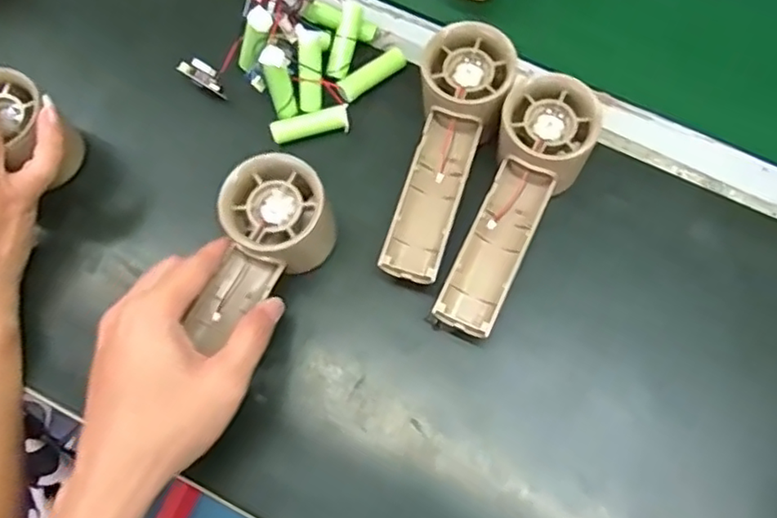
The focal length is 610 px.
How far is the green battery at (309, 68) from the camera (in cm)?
39.8
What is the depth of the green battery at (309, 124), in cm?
40.5
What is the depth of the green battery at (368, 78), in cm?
41.9
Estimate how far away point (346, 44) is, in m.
0.40
